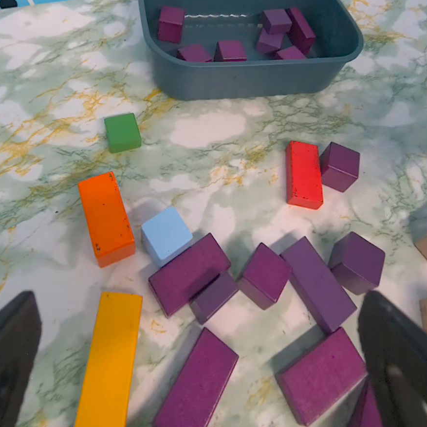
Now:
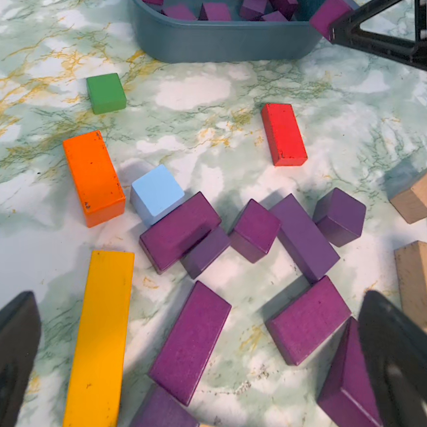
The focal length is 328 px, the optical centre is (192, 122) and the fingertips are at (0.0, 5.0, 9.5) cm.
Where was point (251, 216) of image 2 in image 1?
[261, 261]
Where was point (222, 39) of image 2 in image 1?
[236, 77]
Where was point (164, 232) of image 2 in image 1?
[172, 275]
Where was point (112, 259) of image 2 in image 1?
[120, 301]
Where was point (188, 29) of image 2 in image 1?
[201, 70]
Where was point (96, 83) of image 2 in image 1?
[112, 124]
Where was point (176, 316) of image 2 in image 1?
[182, 364]
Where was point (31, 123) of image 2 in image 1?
[52, 163]
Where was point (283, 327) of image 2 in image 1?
[293, 382]
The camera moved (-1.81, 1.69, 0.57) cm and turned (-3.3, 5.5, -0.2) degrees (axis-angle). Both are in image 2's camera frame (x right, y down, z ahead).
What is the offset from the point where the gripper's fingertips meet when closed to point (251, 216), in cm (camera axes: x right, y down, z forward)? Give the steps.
Match in image 1: (261, 261)
Lens distortion: small
Without the rotation = (261, 261) rotated by (3.3, -5.5, 0.2) degrees = (227, 237)
Disparity in x = 227 - 251 = -24 px
Pixels from centre = 227 - 192 = 35 px
Depth = (focal length * move right - pixels from centre * move ahead) / disparity = (328 * (-1.81) - 35 * 0.57) / (-24) = (-593.68 - 19.95) / (-24) = -613.63 / (-24) = 25.6 cm
Right of the camera ≈ 4.7 cm
Down from the camera ≈ 6.9 cm
Offset = (right, down, depth) - fingertips = (4.7, 6.9, 25.6) - (0.0, 5.0, 9.5) = (4.7, 1.9, 16.1) cm
Would closing now pinch that exact spot? no
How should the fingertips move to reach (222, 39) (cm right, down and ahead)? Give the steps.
Match in image 1: (236, 77)
Lens distortion: small, but non-square pixels can throw off triangulation
Depth by eye ≈ 32.4 cm
Right of the camera ≈ 3.0 cm
Down from the camera ≈ -7.7 cm
Offset = (right, down, depth) - fingertips = (3.0, -7.7, 32.4) - (0.0, 5.0, 9.5) = (3.0, -12.7, 22.9) cm
Would closing now pinch that exact spot? no
